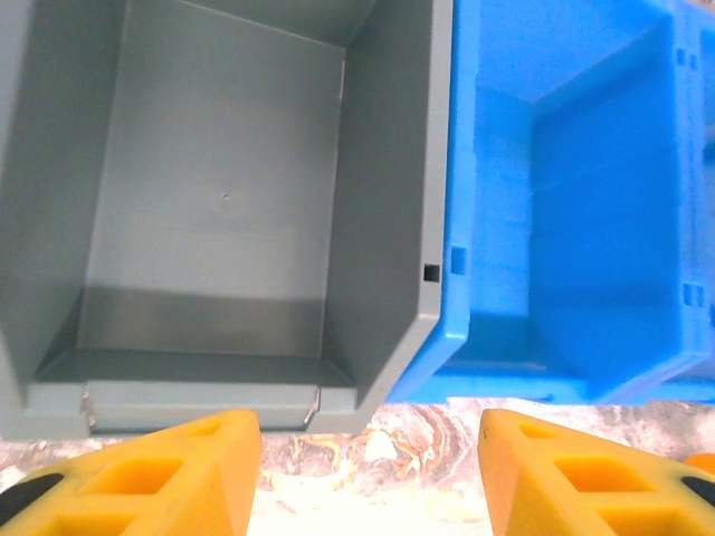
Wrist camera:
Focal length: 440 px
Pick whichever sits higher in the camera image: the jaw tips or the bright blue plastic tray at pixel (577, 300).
the bright blue plastic tray at pixel (577, 300)

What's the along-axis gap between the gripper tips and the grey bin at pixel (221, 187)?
17.7cm

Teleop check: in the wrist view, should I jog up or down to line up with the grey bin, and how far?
0.6cm up

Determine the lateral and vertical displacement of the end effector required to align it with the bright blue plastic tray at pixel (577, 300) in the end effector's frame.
13.6cm right, 7.0cm down

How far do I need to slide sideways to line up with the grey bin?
8.4cm left

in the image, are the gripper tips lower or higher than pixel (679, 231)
lower

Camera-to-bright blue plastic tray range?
28.4cm

